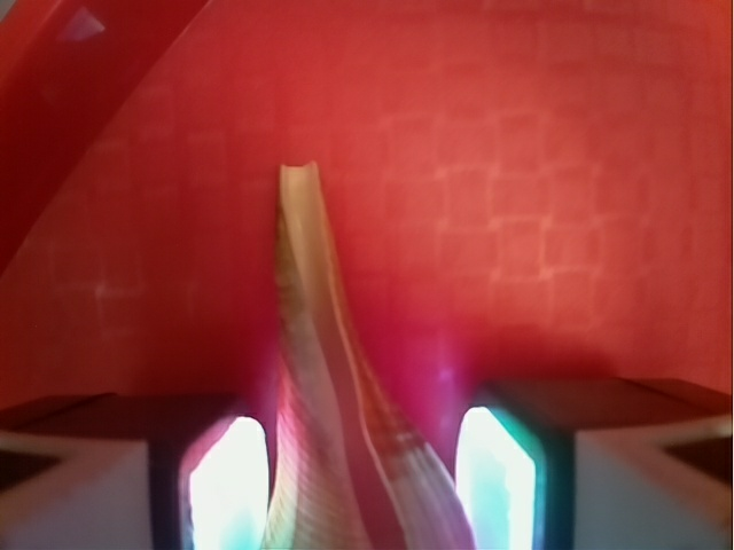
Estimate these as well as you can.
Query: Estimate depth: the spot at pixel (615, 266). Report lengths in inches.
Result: 3.1 inches
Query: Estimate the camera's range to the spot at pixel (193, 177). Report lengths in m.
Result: 0.077 meters
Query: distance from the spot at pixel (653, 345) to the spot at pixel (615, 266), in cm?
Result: 2.0 centimeters
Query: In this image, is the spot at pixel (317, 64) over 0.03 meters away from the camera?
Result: yes
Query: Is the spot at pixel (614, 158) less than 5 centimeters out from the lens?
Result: no
